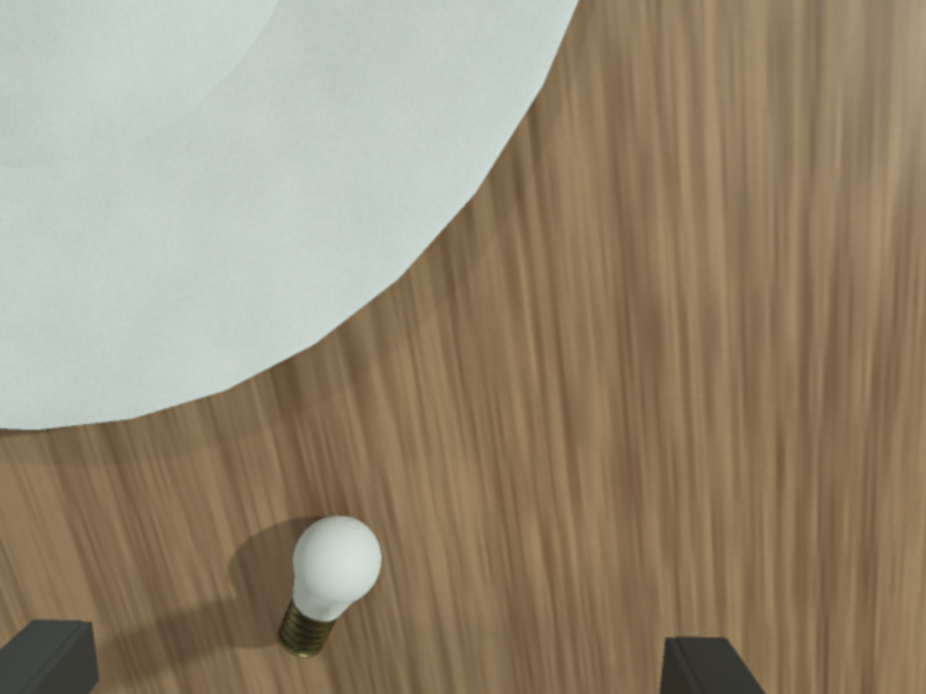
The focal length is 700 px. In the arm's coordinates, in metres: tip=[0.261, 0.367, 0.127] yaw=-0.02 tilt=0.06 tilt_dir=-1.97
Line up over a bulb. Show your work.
Bulb: pixel (327, 580)
Where the gripper would land: (415, 460)
Gap right in the image ≈ -0.018 m
Gap up in the image ≈ -0.020 m
Image right, in the arm's axes = (cos(yaw), sin(yaw)) = (cos(-0.02), sin(-0.02)) = (1.000, -0.020)
Image up, in the arm's axes = (-sin(yaw), cos(yaw)) = (0.020, 1.000)
Move = gap right * image right + gap up * image up = -0.018 * (1.000, -0.020) + (-0.020) * (0.020, 1.000) = (-0.018, -0.020) m
Target = tip + move = (0.261, 0.367) + (-0.018, -0.020) = (0.243, 0.347) m
Length of the move = sqrt((-0.018)^2 + (-0.020)^2) = 0.027 m
Lined up to begin with (within 0.02 m)? 0.027 >= 0.02, so no
